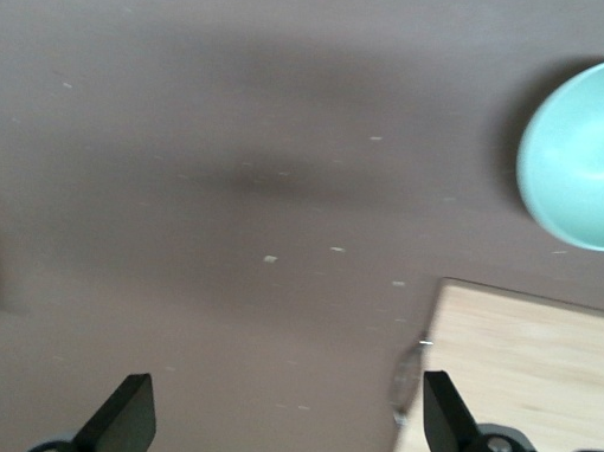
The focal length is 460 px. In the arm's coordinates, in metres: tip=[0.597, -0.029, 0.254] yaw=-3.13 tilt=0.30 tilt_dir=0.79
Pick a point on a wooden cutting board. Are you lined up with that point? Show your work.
Wooden cutting board: pixel (547, 369)
Where the gripper would land: (367, 189)
Gap right in the image ≈ 0.168 m
Gap up in the image ≈ -0.158 m
Image right, in the arm's axes = (cos(yaw), sin(yaw)) = (cos(-3.13), sin(-3.13)) = (-1.000, -0.012)
Image up, in the arm's axes = (-sin(yaw), cos(yaw)) = (0.012, -1.000)
Move = gap right · image right + gap up · image up = 0.168 · (-1.000, -0.012) + (-0.158) · (0.012, -1.000) = (-0.170, 0.156) m
New position = tip + move = (0.597, -0.029) + (-0.170, 0.156) = (0.427, 0.127) m
Length of the move = √((-0.170)² + 0.156²) = 0.231 m
Lined up (within 0.02 m)? 0.231 ≥ 0.02, so no
